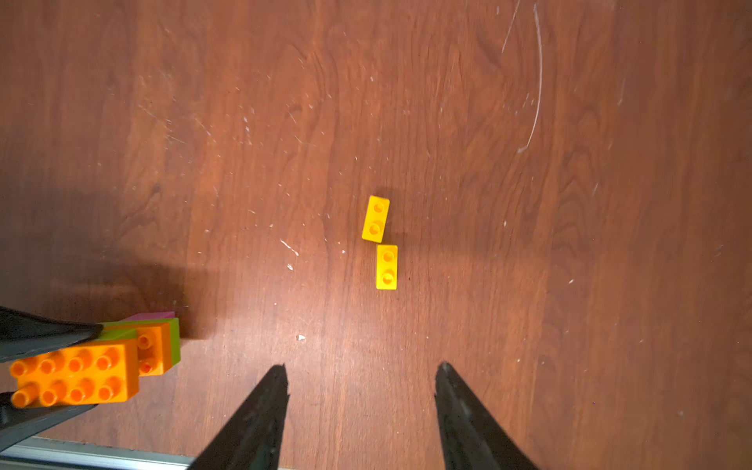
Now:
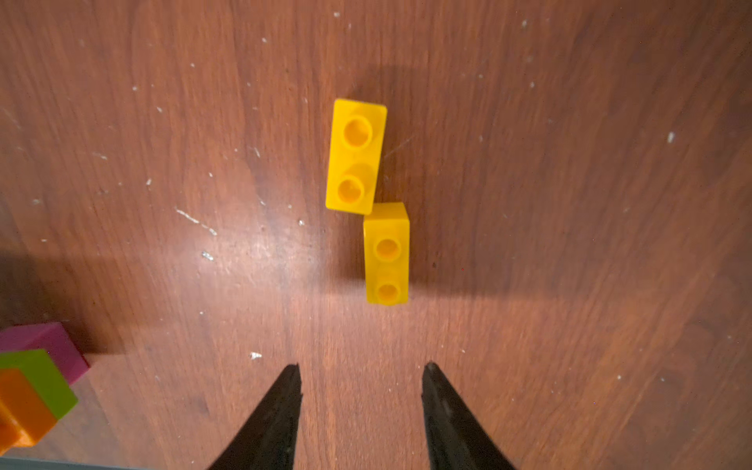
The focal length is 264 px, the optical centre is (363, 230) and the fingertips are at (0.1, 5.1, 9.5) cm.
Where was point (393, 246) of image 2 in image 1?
[391, 256]
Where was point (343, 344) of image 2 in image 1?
[357, 330]
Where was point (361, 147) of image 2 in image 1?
[379, 213]
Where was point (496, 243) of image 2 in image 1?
[439, 268]
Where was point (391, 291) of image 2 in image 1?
[389, 280]
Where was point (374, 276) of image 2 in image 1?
[380, 271]
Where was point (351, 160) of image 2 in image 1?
[375, 218]
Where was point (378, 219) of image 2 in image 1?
[384, 244]
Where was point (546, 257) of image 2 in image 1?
[464, 277]
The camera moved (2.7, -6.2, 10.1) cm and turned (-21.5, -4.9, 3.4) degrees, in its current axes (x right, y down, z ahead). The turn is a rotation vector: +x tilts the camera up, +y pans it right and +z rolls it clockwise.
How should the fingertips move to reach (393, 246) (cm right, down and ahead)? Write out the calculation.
In image 1: (391, 256)
Lens distortion: small
Without the rotation = (391, 256) rotated by (21.5, 4.9, -3.4) degrees = (414, 152)
Shift in y = 152 − 246 = -94 px
Pixels from centre = 152 − 230 = -78 px
Depth = (focal length × move down − pixels from centre × move ahead) / shift = (264 × (-6.2) − (-78) × 10.1) / (-94) = (-1636.8 − (-787.8)) / (-94) = -849 / (-94) = 9.0 cm
Right of the camera = (x − centre x) × depth / focal length = (393 − 363) × 9.0 / 264 = 1.0 cm
Down from the camera = (y − centre y) × depth / focal length = (246 − 230) × 9.0 / 264 = 0.5 cm
From the fingertips = (right, down, depth) − fingertips = (1.0, 0.5, 9.0) − (0.1, 5.1, 9.5) = (0.9, -4.6, -0.5) cm
Is that point where the fingertips would close? no
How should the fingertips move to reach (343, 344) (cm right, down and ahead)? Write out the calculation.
In image 1: (357, 330)
Lens distortion: small
Without the rotation = (357, 330) rotated by (21.5, 4.9, -3.4) degrees = (382, 226)
Shift in y = 226 − 344 = -118 px
Pixels from centre = 226 − 230 = -4 px
Depth = (focal length × move down − pixels from centre × move ahead) / shift = (264 × (-6.2) − (-4) × 10.1) / (-118) = (-1636.8 − (-40.4)) / (-118) = -1596.4 / (-118) = 13.5 cm
Right of the camera ≈ -1.0 cm
Down from the camera ≈ 5.5 cm
From the fingertips = (right, down, depth) − fingertips = (-1.0, 5.5, 13.5) − (0.1, 5.1, 9.5) = (-1.1, 0.4, 4.0) cm
Is that point where the fingertips would close? no
